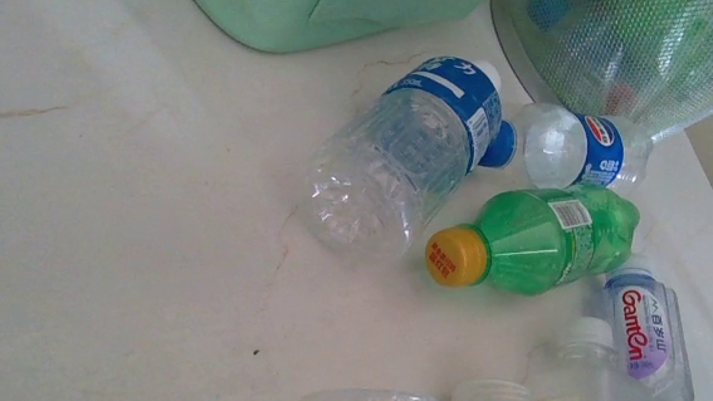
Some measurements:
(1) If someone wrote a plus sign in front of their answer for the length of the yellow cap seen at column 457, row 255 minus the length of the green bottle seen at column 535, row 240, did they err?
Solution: Yes
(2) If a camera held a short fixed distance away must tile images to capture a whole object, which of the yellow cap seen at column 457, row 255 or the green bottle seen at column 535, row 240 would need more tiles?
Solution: The green bottle
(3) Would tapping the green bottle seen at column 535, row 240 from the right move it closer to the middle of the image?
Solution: Yes
